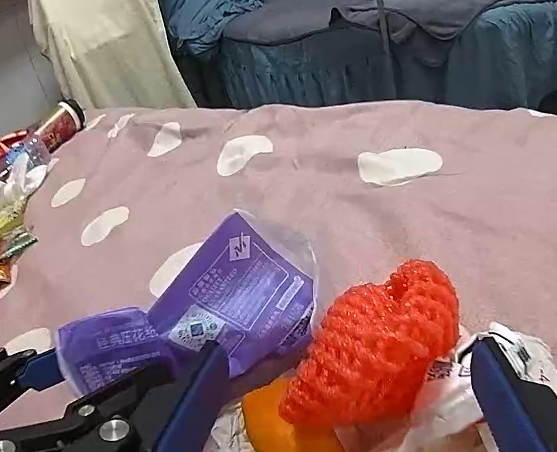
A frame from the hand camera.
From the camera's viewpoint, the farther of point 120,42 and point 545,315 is point 120,42.
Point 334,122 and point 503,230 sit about 23.4cm from each other.
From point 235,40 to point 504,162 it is 147.6cm.
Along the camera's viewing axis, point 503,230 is 22.9cm out.
